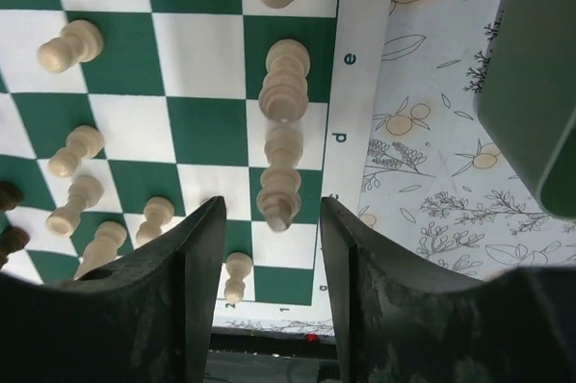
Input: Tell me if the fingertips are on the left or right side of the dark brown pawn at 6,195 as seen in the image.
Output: right
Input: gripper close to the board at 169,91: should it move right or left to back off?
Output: right
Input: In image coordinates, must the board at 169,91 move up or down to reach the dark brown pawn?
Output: down
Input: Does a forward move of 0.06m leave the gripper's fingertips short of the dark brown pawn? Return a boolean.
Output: false
